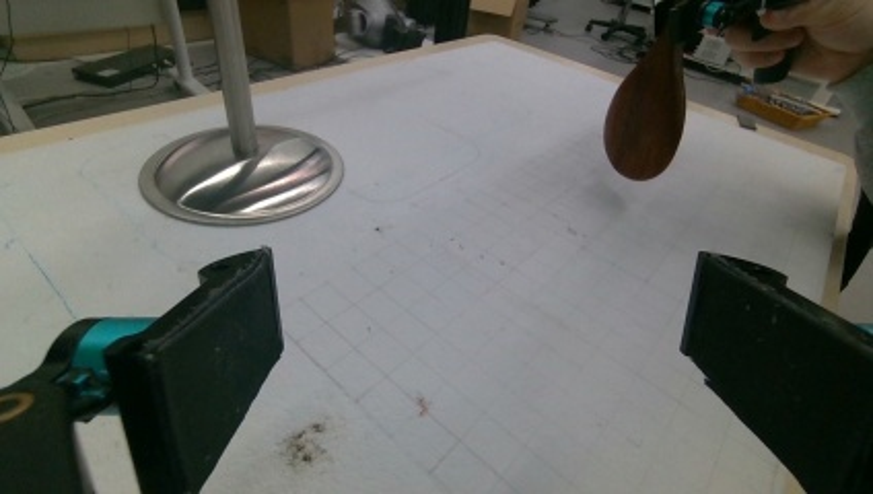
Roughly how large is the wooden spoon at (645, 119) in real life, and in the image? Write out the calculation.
Actual span: about 10.2 cm
Edge pixels: (623, 175), (677, 42)
Span in pixels = sqrt((677 - 623)^2 + (175 - 42)^2) = 144 px
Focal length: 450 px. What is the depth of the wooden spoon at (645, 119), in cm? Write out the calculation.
Distance from the camera = focal length * actual span / span in pixels = 450 * 10.2 / 144 = 31.9 cm
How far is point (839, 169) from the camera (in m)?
0.508
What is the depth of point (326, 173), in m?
0.358
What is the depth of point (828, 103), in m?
2.729
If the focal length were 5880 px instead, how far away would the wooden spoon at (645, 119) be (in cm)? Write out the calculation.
Distance from the camera = focal length * actual span / span in pixels = 5880 * 10.2 / 144 = 416.5 cm
